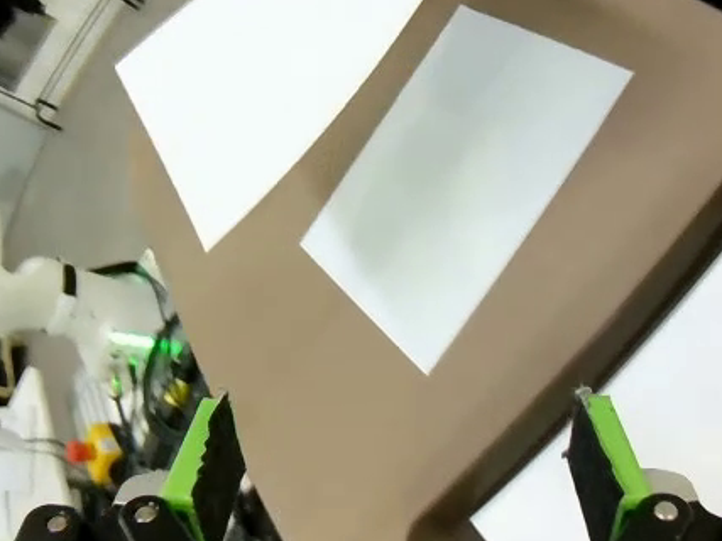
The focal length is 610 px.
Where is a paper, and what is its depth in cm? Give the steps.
Location: (503, 109)
Edges: (364, 312), (548, 39)
Span in the image = sqrt((548 - 364)^2 + (312 - 39)^2) = 329 px
Real span ≈ 29.6 cm
Depth = focal length * real span / span in the image = 610 * 29.6 / 329 = 54.9 cm
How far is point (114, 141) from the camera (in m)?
3.229
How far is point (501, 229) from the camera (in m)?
0.484
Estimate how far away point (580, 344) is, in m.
0.415
